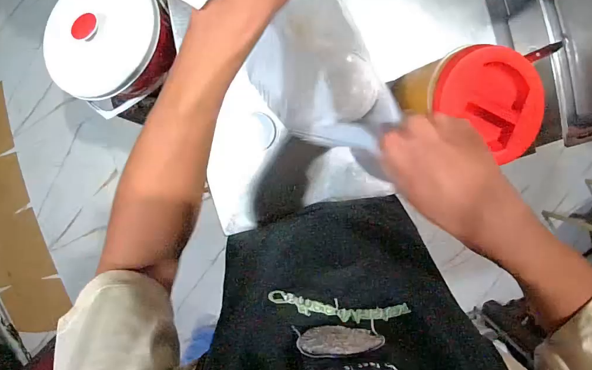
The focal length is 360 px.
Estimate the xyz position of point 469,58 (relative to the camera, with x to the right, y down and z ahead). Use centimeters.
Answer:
(21.2, -15.5, 38.9)

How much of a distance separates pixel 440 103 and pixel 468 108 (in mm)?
41

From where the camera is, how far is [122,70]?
0.583 m

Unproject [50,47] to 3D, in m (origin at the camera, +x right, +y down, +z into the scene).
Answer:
(-0.504, -0.273, 0.574)

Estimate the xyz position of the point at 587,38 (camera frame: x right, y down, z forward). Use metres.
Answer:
(0.537, -0.266, 0.465)

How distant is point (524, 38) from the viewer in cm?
62.1

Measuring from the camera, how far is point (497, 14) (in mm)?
628

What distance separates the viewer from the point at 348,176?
2.155 feet

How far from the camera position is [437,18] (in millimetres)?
618

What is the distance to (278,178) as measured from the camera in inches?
26.53

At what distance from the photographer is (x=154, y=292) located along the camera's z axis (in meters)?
0.270

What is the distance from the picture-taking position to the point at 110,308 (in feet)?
0.794

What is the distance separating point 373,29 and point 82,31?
21.50 inches

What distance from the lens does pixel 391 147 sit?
0.276m
